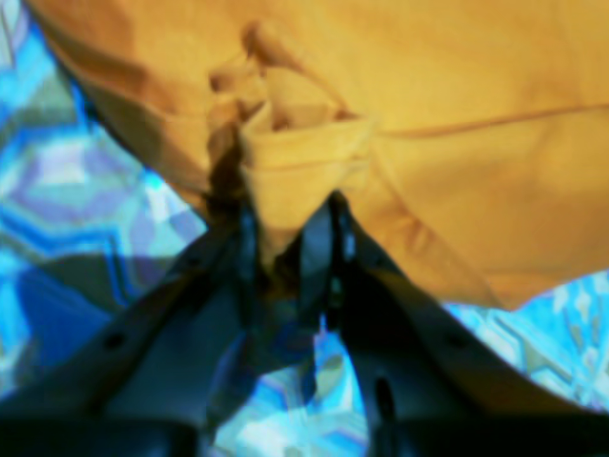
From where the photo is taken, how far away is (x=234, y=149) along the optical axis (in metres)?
0.100

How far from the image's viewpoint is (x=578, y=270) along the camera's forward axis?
0.514 feet

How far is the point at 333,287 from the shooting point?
0.316ft

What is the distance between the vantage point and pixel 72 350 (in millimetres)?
97

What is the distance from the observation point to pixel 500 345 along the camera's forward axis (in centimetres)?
14.5

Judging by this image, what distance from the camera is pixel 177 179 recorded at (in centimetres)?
10.1

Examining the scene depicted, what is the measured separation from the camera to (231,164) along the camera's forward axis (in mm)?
100

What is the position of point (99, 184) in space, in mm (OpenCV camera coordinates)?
(-60, -13, 99)

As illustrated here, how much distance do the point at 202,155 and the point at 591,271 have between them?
0.176 metres

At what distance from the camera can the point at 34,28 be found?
0.305ft

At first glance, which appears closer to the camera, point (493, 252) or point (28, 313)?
point (28, 313)

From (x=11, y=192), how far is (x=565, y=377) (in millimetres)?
224

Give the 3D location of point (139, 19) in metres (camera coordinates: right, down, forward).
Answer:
(-0.047, -0.060, 0.097)

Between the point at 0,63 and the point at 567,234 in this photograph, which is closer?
the point at 0,63

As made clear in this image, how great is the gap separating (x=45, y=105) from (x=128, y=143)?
0.024 m

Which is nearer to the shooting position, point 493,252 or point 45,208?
point 45,208

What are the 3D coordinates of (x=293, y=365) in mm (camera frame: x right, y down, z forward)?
(-4, 47, 116)

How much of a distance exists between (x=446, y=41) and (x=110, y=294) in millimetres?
151

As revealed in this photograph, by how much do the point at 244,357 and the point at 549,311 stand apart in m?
0.135

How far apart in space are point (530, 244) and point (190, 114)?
14.4cm

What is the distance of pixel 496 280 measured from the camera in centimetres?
14.6
